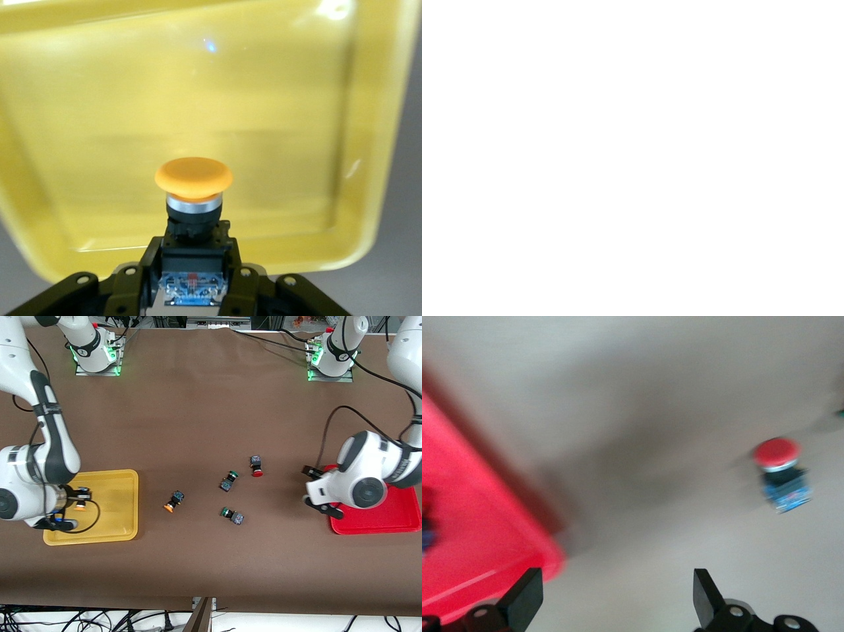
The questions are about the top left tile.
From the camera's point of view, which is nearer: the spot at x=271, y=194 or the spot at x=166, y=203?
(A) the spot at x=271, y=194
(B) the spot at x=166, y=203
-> B
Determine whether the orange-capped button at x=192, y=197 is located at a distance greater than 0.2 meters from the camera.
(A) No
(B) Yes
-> A
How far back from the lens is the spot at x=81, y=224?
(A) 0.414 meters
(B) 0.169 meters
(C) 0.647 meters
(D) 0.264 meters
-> D
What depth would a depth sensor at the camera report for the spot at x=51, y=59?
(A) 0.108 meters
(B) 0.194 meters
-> B
